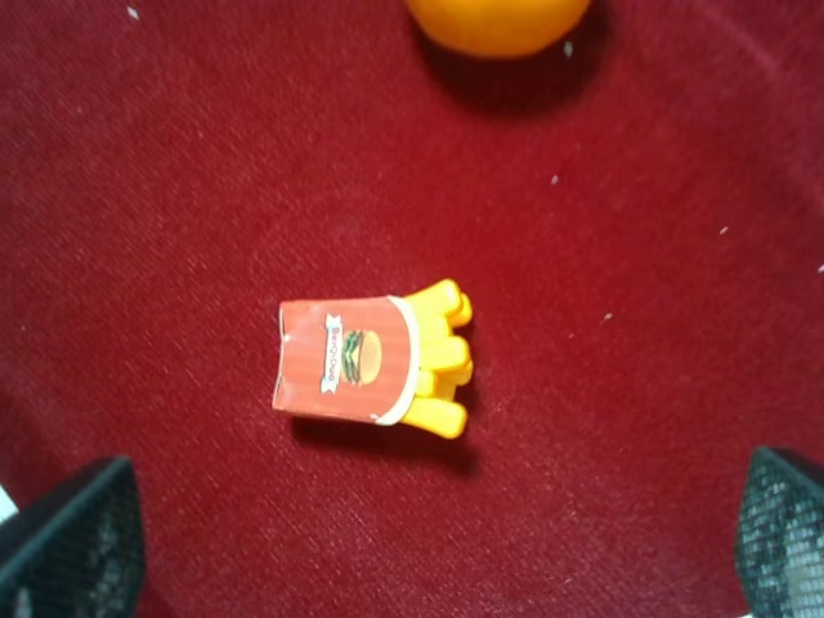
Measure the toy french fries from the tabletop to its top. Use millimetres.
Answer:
about 34 millimeters
